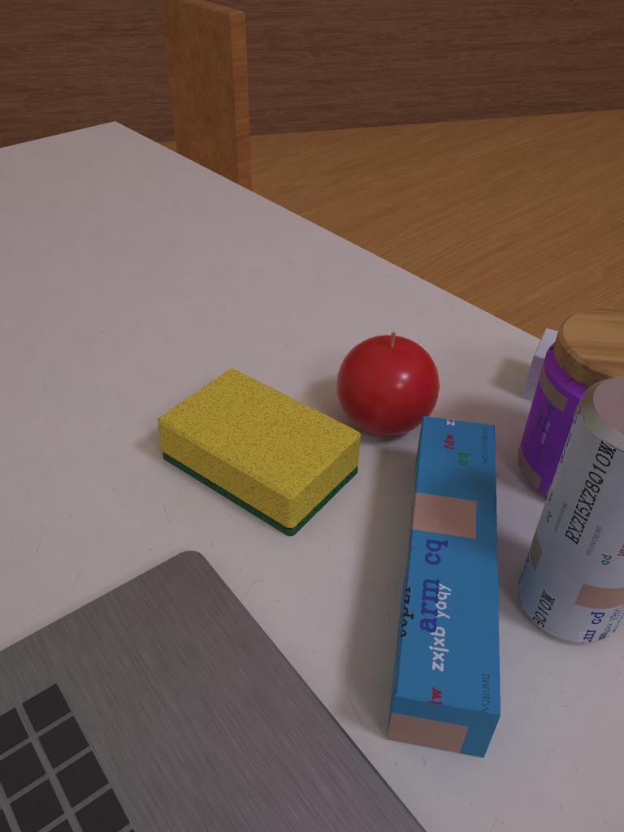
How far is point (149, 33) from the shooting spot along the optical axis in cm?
276.8

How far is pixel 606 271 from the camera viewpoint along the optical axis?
2237 millimetres

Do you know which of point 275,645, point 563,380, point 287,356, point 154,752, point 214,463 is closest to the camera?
point 154,752

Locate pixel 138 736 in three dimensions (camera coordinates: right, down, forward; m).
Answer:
(-0.075, 0.138, 0.304)

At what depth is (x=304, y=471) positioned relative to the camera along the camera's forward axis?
1.300ft

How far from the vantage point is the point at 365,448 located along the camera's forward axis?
46.2 centimetres

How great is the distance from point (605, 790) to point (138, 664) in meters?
0.214

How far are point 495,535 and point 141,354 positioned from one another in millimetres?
306

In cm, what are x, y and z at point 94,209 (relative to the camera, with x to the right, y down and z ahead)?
(-22.5, -21.4, 73.0)

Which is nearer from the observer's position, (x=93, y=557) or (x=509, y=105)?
(x=93, y=557)

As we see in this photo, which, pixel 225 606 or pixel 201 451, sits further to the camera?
pixel 201 451

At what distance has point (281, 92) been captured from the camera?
3034 millimetres

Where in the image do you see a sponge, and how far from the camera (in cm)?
(260,449), 40.9 cm

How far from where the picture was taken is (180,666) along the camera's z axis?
32.9 cm

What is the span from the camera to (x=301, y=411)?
43.6 centimetres

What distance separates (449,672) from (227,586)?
4.88 inches

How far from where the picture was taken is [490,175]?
2.816 meters

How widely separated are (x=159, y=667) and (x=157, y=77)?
300.7 cm
